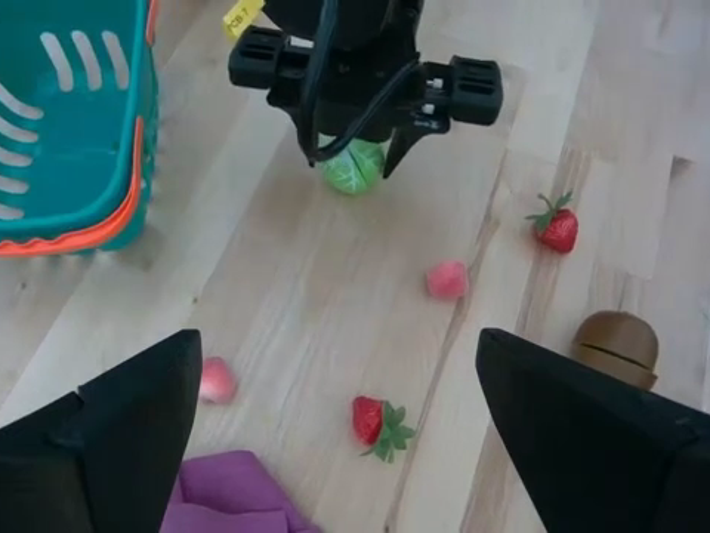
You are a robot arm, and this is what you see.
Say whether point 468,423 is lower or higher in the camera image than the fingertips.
Lower.
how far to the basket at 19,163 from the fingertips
0.41 meters.
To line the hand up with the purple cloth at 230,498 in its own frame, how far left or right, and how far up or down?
0.06 meters left / 0.19 meters down.
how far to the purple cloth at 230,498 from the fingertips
0.24 meters.
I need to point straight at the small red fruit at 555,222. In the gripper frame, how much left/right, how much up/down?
0.19 meters right / 0.04 meters down.
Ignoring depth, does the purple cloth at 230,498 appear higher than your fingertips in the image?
No.
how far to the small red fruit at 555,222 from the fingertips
0.33 meters.
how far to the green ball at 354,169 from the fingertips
0.29 meters.
